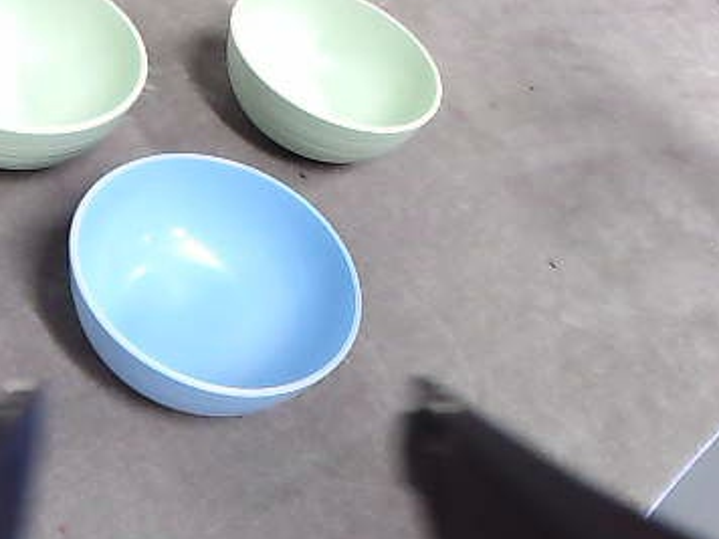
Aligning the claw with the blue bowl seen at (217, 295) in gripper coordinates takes 4 millimeters to the left and 124 millimeters down.
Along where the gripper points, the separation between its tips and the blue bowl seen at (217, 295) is 307 millimeters.
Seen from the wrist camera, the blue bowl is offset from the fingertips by 4 millimeters to the left.
